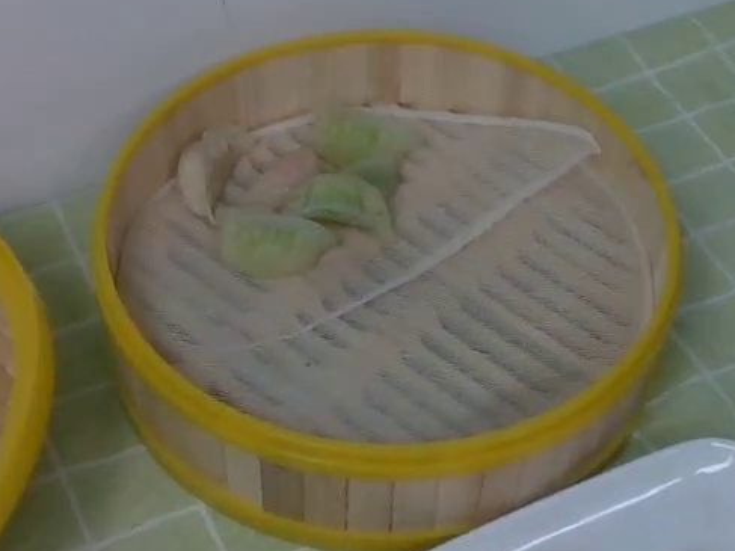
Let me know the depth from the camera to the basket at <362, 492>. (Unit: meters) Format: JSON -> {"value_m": 0.539}
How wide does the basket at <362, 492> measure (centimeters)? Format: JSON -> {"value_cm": 25.3}
